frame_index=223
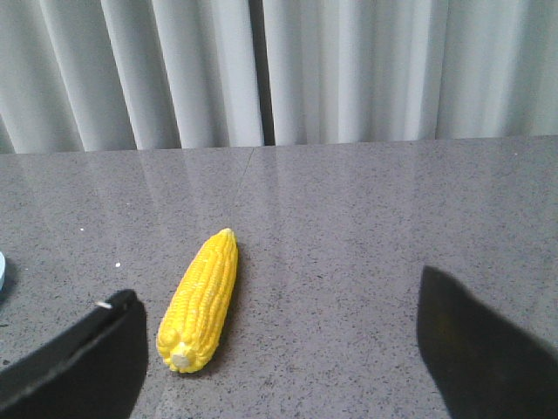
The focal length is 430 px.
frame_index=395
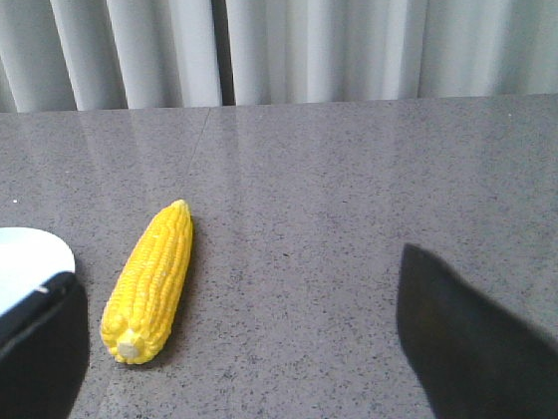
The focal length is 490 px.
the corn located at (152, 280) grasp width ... 4.9 cm
